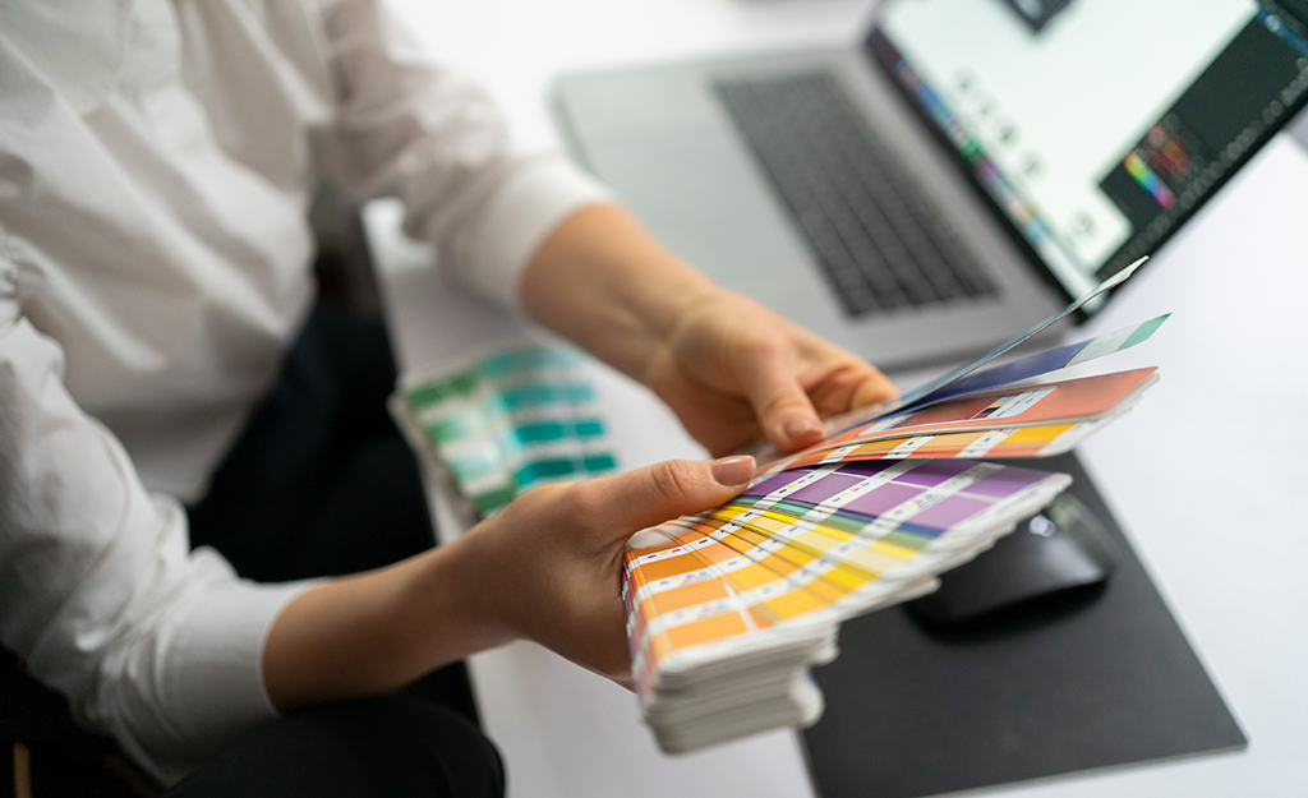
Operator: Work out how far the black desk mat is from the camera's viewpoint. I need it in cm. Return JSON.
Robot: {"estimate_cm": 45.8}
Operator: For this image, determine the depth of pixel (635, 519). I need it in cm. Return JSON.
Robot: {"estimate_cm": 37.4}
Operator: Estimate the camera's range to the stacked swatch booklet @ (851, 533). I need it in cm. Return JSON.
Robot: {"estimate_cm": 29.2}
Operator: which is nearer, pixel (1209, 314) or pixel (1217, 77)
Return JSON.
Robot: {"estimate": "pixel (1217, 77)"}
